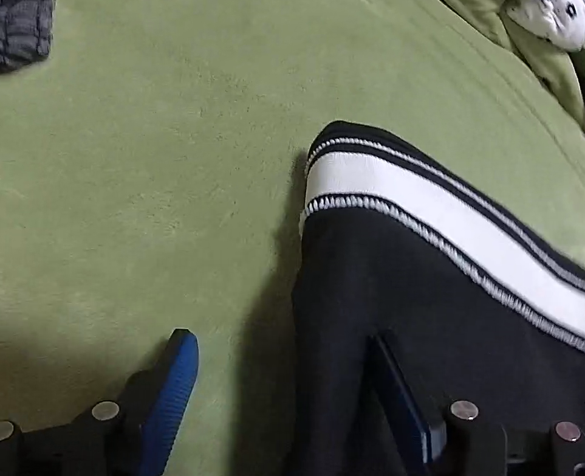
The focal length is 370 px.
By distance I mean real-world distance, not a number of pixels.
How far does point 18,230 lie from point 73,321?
0.040 metres

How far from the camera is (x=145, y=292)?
121 millimetres

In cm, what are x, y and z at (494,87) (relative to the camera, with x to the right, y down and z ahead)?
(25.0, -18.6, 38.7)

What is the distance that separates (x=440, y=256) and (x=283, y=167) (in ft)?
0.270

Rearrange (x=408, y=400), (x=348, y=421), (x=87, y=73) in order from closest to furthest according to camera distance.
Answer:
(x=408, y=400) → (x=348, y=421) → (x=87, y=73)

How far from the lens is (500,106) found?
36.4cm

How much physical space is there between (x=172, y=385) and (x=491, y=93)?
1.426 ft

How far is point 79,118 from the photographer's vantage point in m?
0.140

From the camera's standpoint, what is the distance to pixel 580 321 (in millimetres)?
189

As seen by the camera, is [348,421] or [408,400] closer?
[408,400]

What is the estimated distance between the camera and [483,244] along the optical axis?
6.55 inches

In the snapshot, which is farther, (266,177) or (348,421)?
(266,177)

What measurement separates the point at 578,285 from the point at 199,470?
244 mm

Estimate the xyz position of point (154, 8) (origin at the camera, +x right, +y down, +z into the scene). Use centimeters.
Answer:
(-8.8, -14.8, 19.6)

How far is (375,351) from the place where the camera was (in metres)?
0.109

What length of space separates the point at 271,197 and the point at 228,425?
3.76 inches

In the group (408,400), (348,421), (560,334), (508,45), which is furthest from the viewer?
(508,45)

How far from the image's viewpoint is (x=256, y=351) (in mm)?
128

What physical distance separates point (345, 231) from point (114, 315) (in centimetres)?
8.6

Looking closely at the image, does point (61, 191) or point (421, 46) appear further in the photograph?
point (421, 46)

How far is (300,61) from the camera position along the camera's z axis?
225 mm

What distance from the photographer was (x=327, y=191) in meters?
0.145

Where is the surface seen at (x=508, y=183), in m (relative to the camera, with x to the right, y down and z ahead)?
(0.181, -0.046, 0.274)
